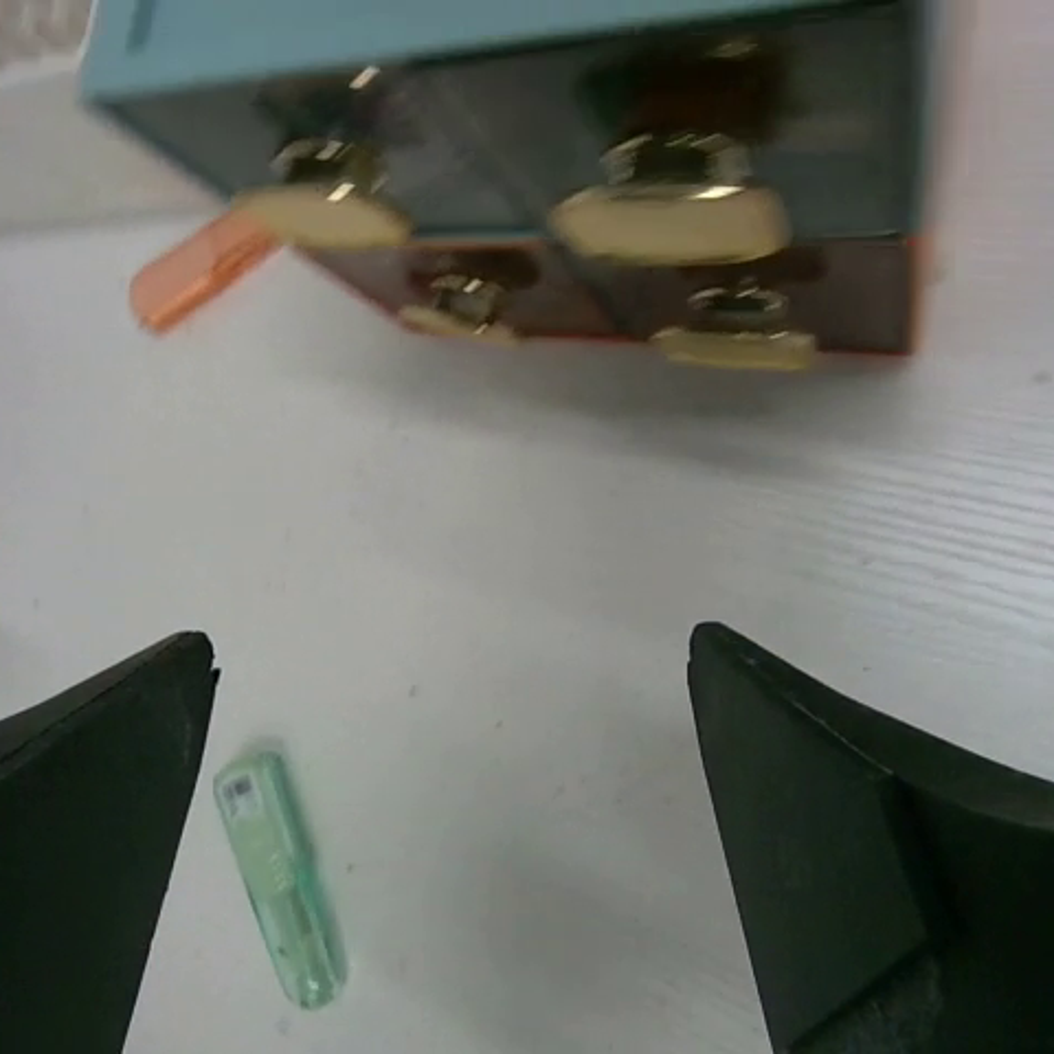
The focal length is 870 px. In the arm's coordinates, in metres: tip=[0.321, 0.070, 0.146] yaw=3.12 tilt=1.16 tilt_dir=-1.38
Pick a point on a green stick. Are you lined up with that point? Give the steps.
Green stick: pixel (279, 912)
Going straight down, the gripper lands at: (641, 685)
Gap right in the picture ≈ -0.124 m
Gap up in the picture ≈ -0.070 m
Picture right, in the arm's axes = (cos(yaw), sin(yaw)) = (cos(3.12), sin(3.12)) = (-1.000, 0.022)
Picture up, in the arm's axes = (-sin(yaw), cos(yaw)) = (-0.022, -1.000)
Move = gap right × picture right + gap up × picture up = -0.124 × (-1.000, 0.022) + (-0.070) × (-0.022, -1.000) = (0.126, 0.067) m
New position = tip + move = (0.321, 0.070) + (0.126, 0.067) = (0.447, 0.137) m
Length of the move = √(0.126² + 0.067²) = 0.143 m
Lined up (within 0.02 m)? 0.143 ≥ 0.02, so no
